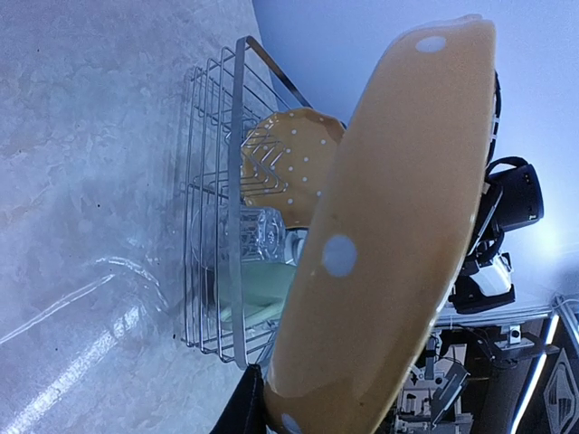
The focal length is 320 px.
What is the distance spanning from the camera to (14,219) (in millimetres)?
190

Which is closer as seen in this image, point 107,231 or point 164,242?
point 107,231

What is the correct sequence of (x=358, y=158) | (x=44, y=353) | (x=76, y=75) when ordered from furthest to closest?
(x=76, y=75) → (x=44, y=353) → (x=358, y=158)

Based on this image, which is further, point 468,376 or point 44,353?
point 468,376

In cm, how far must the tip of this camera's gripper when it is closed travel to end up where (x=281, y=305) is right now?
26.7

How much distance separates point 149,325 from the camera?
0.32 meters

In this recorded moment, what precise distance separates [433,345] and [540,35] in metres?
0.93

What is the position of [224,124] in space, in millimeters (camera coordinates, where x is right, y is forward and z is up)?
(-105, 491, 150)

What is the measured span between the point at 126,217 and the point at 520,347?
1021 millimetres

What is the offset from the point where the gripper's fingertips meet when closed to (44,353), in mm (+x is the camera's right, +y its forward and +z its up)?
(-210, 103, -65)

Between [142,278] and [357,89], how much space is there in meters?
0.62

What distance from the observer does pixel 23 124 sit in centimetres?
19.7

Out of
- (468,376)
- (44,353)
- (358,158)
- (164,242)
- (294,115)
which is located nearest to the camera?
(358,158)

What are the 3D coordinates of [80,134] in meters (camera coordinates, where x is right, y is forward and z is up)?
(-0.202, 0.256, 0.081)

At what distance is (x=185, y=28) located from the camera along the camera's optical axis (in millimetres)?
407

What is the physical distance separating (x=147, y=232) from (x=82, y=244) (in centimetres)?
8.7

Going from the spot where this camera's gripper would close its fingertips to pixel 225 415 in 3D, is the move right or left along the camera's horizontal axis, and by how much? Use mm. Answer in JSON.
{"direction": "left", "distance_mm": 17}

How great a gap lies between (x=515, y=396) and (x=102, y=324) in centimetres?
514.3

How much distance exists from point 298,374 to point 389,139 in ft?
0.17

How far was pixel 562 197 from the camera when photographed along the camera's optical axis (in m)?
0.61

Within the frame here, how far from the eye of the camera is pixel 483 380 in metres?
3.81

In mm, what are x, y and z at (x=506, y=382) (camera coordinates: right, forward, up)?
(3171, 3516, -2416)

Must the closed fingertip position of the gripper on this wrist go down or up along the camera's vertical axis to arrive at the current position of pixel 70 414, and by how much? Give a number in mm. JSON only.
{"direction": "down", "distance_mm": 128}

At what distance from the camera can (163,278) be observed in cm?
34.9

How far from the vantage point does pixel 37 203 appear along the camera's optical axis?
0.21 metres

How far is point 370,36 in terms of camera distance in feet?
2.11

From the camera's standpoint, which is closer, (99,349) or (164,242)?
(99,349)
